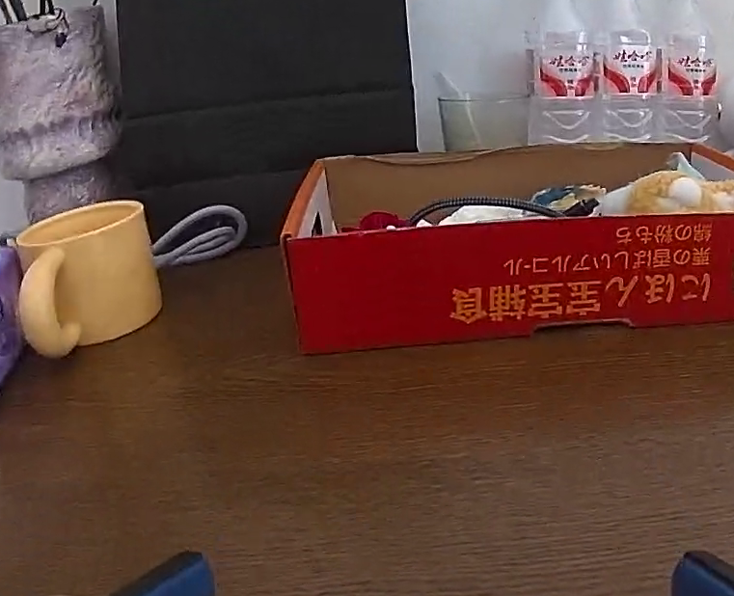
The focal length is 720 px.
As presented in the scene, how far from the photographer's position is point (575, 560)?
0.765 feet

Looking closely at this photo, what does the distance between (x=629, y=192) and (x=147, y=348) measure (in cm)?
32.2

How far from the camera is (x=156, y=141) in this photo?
0.605 m

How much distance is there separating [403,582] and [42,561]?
0.150 metres

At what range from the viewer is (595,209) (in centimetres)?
46.9

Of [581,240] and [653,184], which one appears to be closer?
[581,240]

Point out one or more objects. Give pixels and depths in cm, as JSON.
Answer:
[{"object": "yellow mug", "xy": [93, 276], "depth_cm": 44.9}, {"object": "yellow plush toy", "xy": [691, 187], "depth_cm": 40.2}, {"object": "red cardboard box", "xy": [545, 289], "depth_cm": 38.9}]

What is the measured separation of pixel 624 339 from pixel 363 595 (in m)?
0.228

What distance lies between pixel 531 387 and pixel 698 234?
13.3 cm

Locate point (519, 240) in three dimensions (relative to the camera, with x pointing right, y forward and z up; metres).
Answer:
(0.080, 0.377, 0.031)

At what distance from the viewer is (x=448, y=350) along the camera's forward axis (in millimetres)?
396

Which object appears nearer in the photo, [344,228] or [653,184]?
[653,184]

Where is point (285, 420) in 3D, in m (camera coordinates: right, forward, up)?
(-0.040, 0.345, -0.059)

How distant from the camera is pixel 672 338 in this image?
1.259 feet

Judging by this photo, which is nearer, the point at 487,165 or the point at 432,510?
the point at 432,510

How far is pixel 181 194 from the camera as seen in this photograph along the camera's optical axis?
61.9 cm

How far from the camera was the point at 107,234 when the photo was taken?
17.63 inches

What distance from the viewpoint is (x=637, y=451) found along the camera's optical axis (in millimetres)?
289
